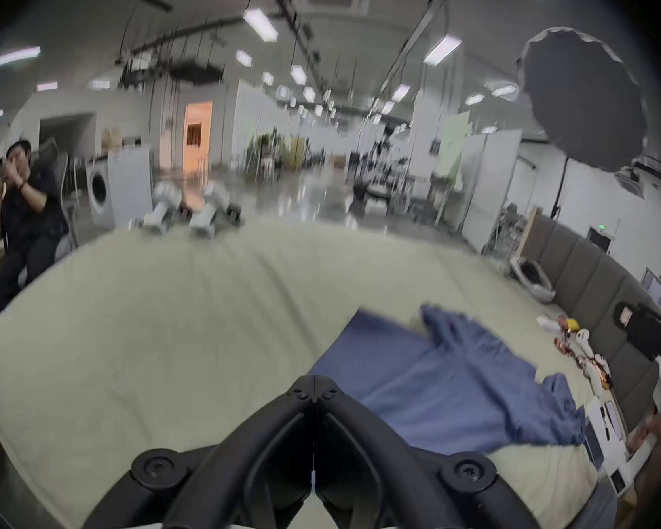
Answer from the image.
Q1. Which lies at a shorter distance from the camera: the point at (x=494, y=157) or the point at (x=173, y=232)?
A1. the point at (x=173, y=232)

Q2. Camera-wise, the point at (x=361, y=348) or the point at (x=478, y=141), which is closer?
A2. the point at (x=361, y=348)

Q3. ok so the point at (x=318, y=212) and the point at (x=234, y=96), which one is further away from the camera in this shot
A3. the point at (x=234, y=96)

